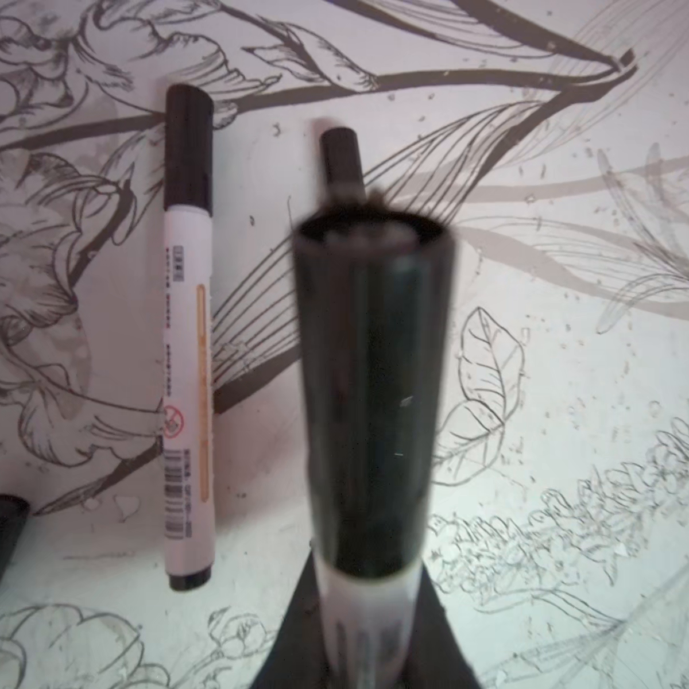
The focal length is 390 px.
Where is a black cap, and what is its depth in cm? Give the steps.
Location: (187, 182)
Endpoints: (187, 204), (190, 85)
Size in the image = sqrt((190 - 187)**2 + (204 - 85)**2) = 119 px
Actual size ~ 3.4 cm
Distance from the camera = focal length * actual size / size in the image = 390 * 3.4 / 119 = 11.1 cm
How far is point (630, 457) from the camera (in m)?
0.165
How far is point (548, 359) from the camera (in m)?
0.156
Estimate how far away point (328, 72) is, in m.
0.137
